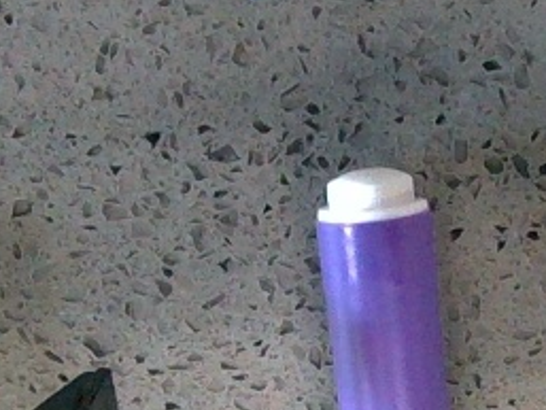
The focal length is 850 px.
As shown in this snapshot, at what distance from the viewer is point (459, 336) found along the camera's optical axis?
121 millimetres

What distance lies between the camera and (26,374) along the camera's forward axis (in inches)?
5.02

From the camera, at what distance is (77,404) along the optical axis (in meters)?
0.094

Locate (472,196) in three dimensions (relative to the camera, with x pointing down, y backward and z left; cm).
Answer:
(-0.1, -11.9, -2.8)

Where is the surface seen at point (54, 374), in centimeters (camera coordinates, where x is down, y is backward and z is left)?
(2.5, -12.7, 3.2)

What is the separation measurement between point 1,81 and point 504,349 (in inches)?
3.20

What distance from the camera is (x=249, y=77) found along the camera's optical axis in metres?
0.121

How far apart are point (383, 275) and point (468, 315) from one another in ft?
0.060

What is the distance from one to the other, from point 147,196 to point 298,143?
2.3cm

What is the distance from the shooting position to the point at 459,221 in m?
0.119

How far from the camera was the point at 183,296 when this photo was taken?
124mm

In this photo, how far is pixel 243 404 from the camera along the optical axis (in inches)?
4.91

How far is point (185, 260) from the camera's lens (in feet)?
0.406

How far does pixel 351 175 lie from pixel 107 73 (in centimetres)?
3.8

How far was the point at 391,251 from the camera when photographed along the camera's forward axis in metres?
0.110

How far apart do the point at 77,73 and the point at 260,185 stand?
30 mm

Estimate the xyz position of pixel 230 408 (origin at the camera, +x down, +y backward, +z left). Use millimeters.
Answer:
(30, -125, 6)
